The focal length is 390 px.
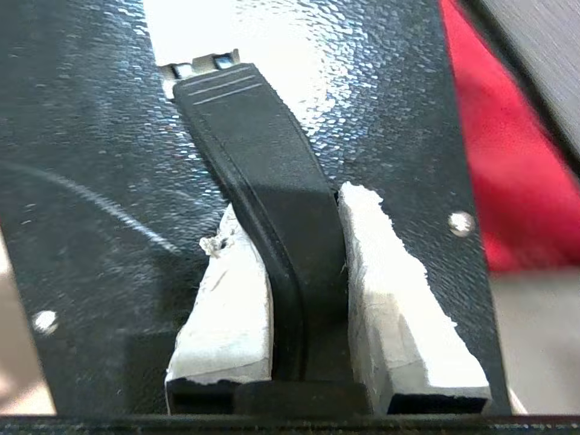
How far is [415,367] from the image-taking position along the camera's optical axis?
0.08 meters

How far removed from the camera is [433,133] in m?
0.14

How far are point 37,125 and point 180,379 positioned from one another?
3.58 inches

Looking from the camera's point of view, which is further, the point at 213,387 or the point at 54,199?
the point at 54,199

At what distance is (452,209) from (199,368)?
101mm

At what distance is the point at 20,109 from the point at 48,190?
1.00 inches

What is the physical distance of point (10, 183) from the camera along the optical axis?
114 millimetres

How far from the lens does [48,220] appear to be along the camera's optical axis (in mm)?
118

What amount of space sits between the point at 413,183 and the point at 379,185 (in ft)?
0.04

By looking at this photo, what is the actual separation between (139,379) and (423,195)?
0.12 m

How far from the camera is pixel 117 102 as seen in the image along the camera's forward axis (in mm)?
117

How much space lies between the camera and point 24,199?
11.5 cm

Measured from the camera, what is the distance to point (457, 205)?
13.6 cm

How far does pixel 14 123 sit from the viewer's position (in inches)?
4.43

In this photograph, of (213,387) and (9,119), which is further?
(9,119)

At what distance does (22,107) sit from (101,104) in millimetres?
23

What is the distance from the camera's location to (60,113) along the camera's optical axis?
114 millimetres

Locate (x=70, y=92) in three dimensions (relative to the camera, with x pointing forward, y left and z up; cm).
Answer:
(11.4, 6.6, 3.8)

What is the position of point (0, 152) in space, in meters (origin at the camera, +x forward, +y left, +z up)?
(0.113, 0.087, 0.020)

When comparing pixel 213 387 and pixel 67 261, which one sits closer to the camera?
pixel 213 387

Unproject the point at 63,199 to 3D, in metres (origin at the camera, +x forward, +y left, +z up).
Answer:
(0.118, 0.071, 0.006)
